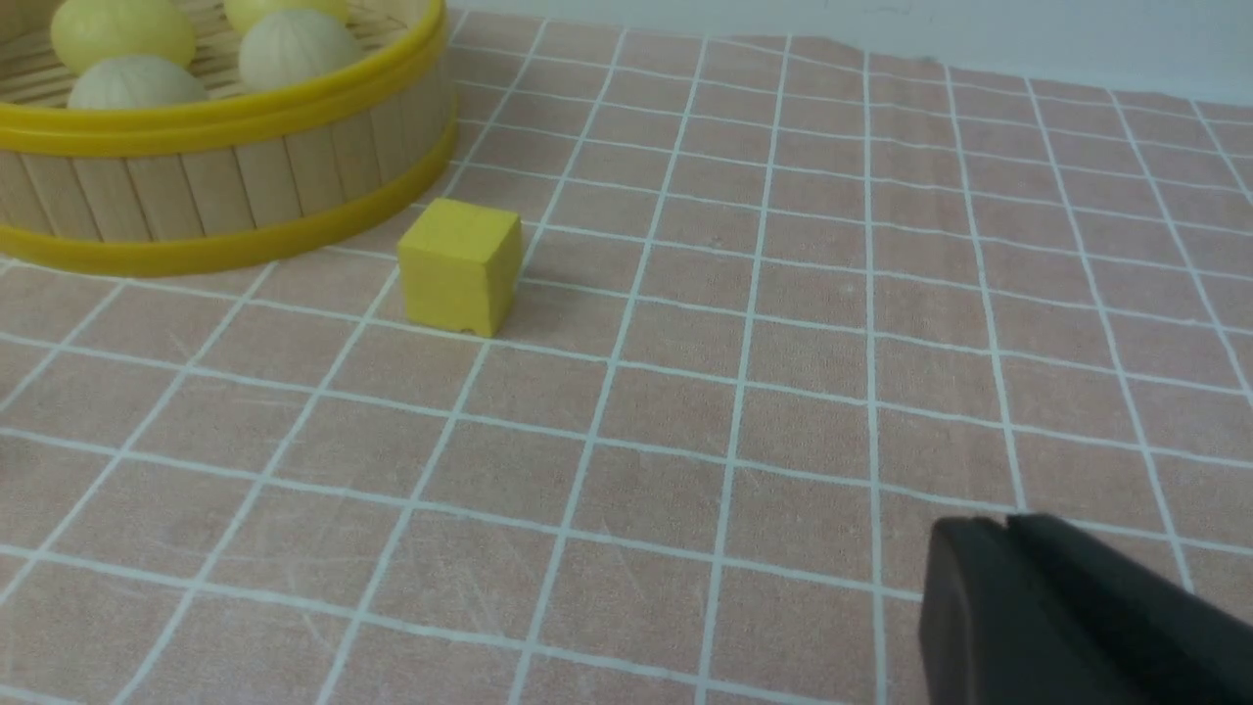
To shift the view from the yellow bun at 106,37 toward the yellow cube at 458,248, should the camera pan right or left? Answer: Right
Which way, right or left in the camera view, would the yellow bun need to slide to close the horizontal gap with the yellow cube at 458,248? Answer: Right
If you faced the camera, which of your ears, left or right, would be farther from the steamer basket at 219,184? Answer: Left
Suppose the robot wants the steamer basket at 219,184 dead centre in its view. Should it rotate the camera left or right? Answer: Left
